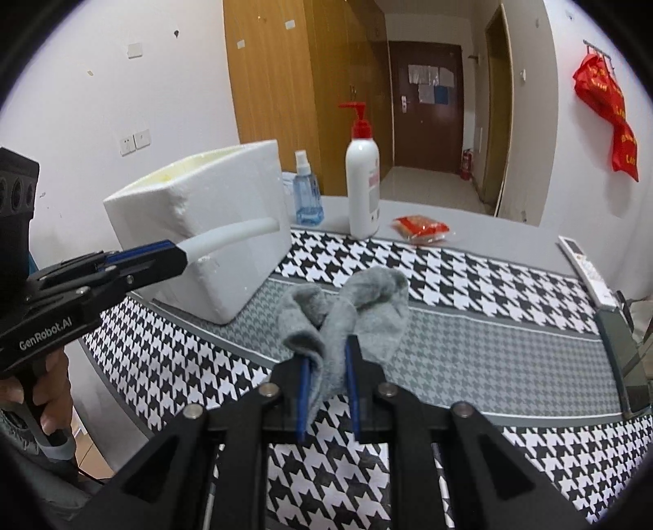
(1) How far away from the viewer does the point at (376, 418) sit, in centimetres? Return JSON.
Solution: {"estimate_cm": 7}
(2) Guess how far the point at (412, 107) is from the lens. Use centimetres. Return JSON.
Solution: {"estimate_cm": 279}
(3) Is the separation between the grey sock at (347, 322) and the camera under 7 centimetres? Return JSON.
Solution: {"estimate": false}
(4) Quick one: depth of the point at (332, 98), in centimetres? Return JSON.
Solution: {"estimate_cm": 130}
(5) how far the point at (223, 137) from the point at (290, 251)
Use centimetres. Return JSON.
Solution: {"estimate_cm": 140}
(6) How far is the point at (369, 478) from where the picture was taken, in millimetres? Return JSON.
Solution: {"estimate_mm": 128}
